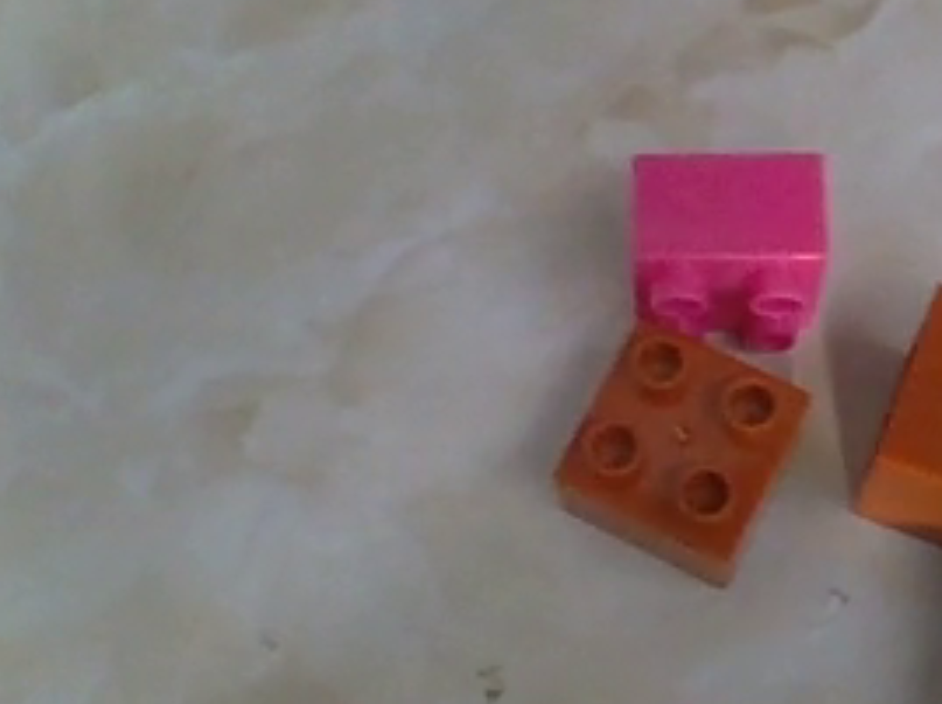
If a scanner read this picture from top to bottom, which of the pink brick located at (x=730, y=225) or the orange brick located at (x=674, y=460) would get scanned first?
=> the pink brick
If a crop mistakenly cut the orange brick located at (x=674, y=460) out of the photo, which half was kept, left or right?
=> left
